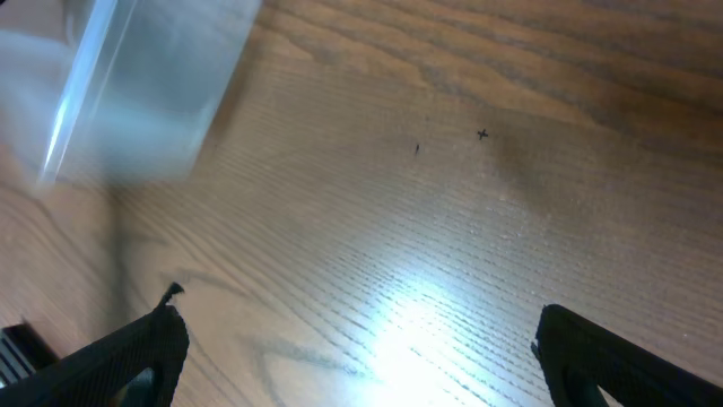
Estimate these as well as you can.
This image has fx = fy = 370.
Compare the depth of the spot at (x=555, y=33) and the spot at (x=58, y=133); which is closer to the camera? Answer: The spot at (x=555, y=33).
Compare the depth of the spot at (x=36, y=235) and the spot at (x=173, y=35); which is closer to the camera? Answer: The spot at (x=173, y=35).
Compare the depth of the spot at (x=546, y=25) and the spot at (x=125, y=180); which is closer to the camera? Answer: The spot at (x=546, y=25).
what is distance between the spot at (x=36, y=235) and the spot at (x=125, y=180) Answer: About 192mm.
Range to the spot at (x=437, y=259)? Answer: About 214mm.
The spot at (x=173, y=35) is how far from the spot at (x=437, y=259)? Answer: About 296mm.
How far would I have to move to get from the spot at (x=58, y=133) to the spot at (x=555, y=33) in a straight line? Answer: About 498mm.
